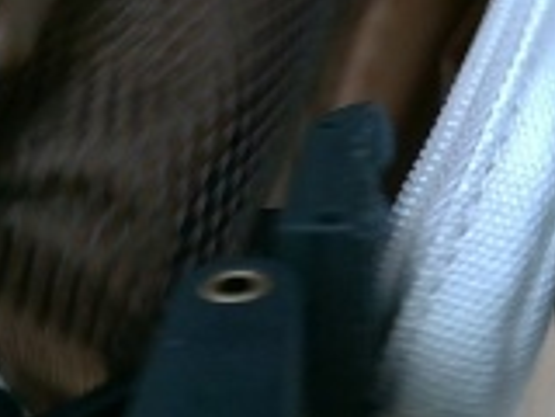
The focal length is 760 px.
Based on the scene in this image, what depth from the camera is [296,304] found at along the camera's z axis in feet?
0.244

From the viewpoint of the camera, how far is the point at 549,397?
156mm

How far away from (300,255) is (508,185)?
25mm

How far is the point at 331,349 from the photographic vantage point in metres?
0.083

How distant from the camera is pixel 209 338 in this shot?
2.81 inches

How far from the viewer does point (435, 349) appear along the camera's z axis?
0.272ft

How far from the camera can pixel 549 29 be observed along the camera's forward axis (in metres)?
0.087

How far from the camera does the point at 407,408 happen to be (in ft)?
0.279

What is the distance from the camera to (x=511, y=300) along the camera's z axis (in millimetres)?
82

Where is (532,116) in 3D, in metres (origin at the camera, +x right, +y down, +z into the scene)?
(0.030, -0.011, 0.085)

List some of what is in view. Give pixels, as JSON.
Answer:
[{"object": "pouch", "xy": [199, 33]}]

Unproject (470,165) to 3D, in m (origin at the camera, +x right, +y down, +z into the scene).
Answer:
(0.022, -0.005, 0.085)
